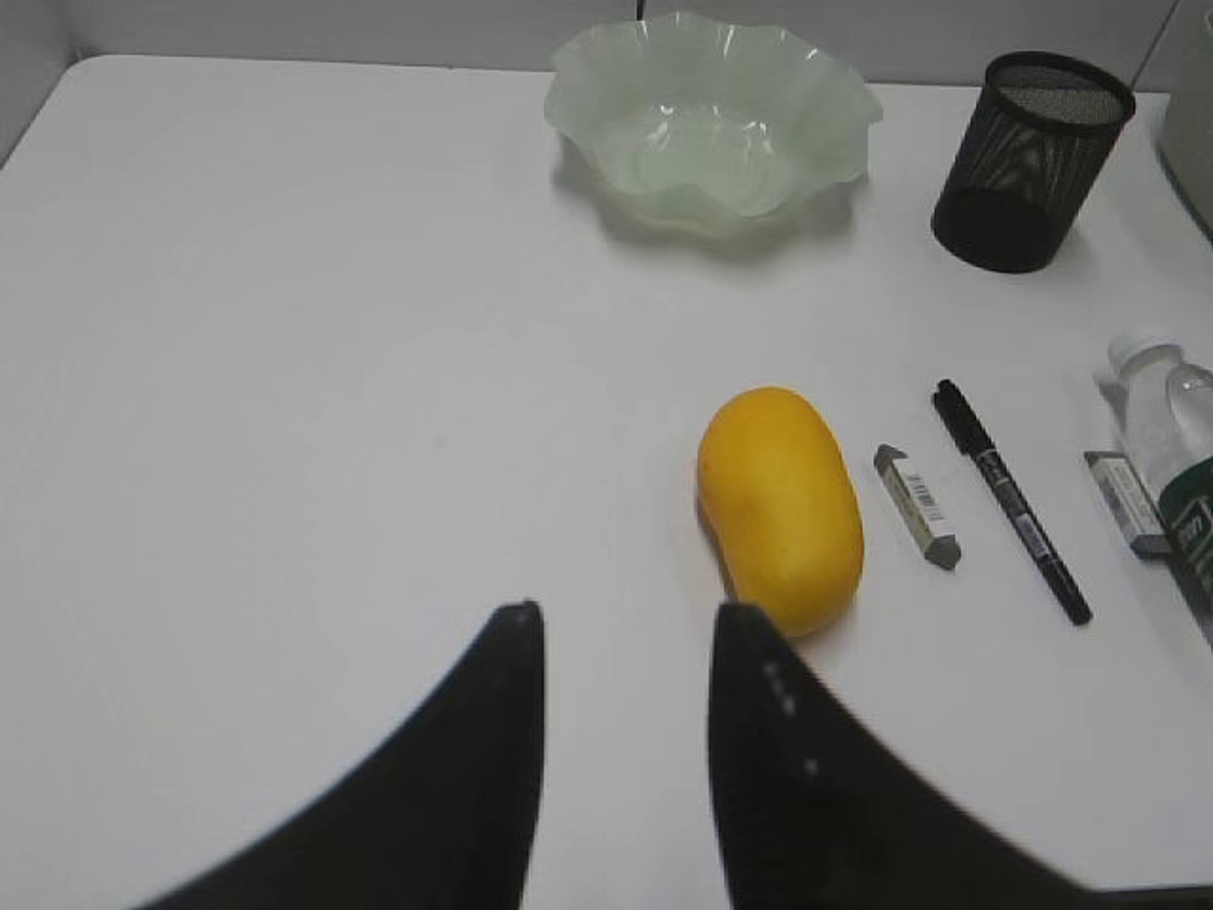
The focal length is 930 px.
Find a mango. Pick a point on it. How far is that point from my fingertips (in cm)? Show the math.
Where the fingertips would meet: pixel (627, 696), depth: about 12.0 cm
Mango: pixel (781, 505), depth: about 37.6 cm
Forward = object depth - fingertip depth = 37.6 - 12.0 = 25.6 cm
Right of the fingertips: about 6.8 cm
Down from the fingertips: about -0.2 cm
Total distance = sqrt(forward^2 + right^2 + down^2) = sqrt(25.6^2 + 6.8^2 + (-0.2)^2) = 26.5 cm
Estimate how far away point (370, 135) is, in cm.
61.3
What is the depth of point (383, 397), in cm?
46.4
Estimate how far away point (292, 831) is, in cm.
7.1
